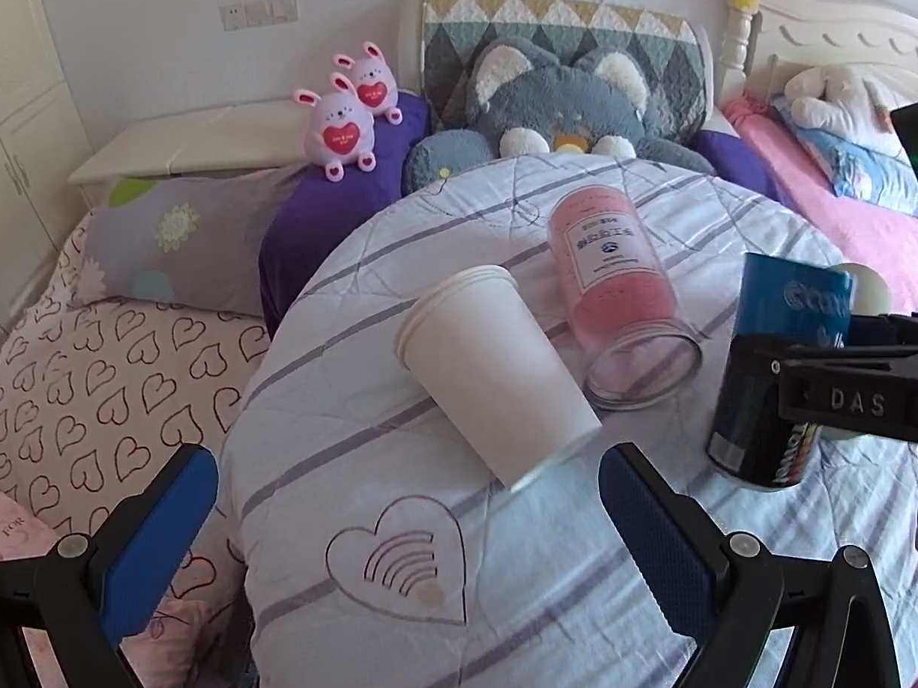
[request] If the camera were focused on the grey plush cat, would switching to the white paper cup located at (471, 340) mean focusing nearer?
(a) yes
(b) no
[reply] a
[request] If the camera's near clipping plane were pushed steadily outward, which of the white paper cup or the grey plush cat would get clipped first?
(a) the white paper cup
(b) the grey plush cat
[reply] a
